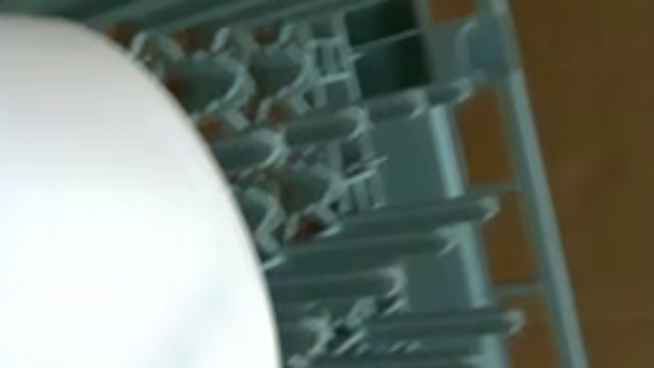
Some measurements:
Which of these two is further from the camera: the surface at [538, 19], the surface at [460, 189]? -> The surface at [538, 19], I'd say.
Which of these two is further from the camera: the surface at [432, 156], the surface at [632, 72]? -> The surface at [632, 72], I'd say.
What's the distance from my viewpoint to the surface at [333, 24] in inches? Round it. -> The depth is 17 inches.
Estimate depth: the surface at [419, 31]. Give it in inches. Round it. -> The surface at [419, 31] sits about 16 inches away.
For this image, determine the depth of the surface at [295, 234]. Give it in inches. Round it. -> I'd estimate 15 inches.
